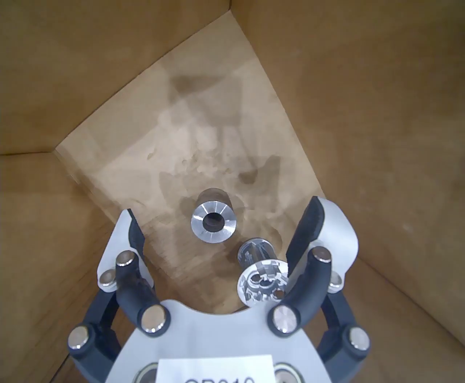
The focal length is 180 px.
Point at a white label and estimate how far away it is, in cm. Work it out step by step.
Pixel: (216, 368)
Endpoints: (157, 368), (273, 368)
Span in the image = 273 - 157 = 116 px
Real span: about 3.6 cm
Depth = focal length * real span / span in the image = 180 * 3.6 / 116 = 5.6 cm
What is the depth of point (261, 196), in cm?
20.3
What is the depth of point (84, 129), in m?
0.172
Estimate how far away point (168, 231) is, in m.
0.209
